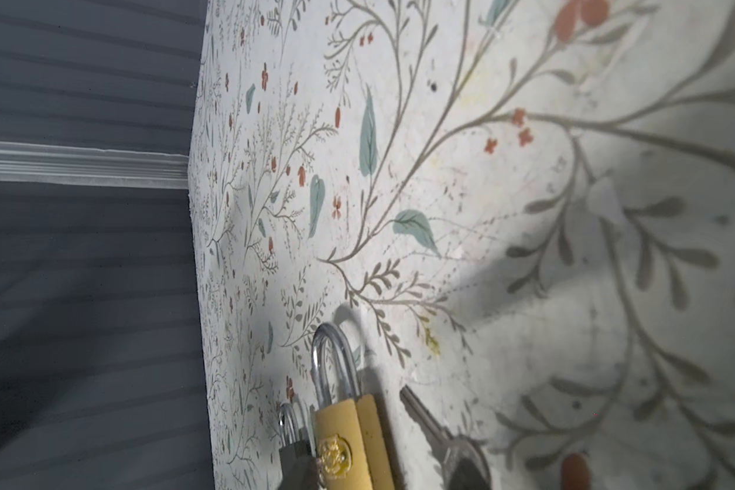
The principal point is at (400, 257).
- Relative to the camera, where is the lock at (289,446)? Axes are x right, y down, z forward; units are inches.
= (-2.2, 4.1, 9.0)
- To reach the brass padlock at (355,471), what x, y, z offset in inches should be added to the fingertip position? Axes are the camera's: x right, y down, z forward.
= (-0.4, 0.9, 2.0)
